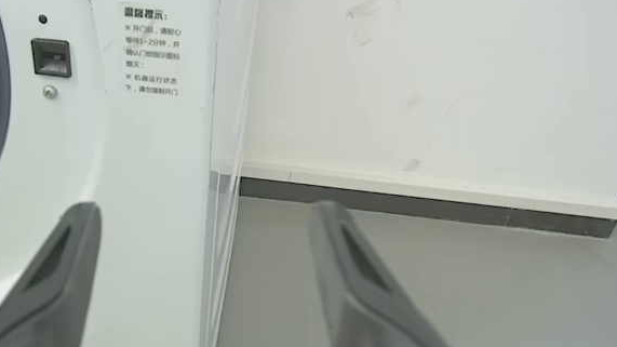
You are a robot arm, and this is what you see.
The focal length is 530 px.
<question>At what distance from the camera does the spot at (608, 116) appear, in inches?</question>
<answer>Around 38 in</answer>
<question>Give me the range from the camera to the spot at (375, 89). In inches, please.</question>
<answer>Around 37 in</answer>
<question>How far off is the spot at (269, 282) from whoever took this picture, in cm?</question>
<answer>Around 86 cm</answer>
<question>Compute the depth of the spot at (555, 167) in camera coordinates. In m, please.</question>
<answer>Around 1.01 m</answer>
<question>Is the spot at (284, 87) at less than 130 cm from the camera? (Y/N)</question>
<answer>Y</answer>
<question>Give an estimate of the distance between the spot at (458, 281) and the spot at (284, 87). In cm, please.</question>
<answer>Around 43 cm</answer>
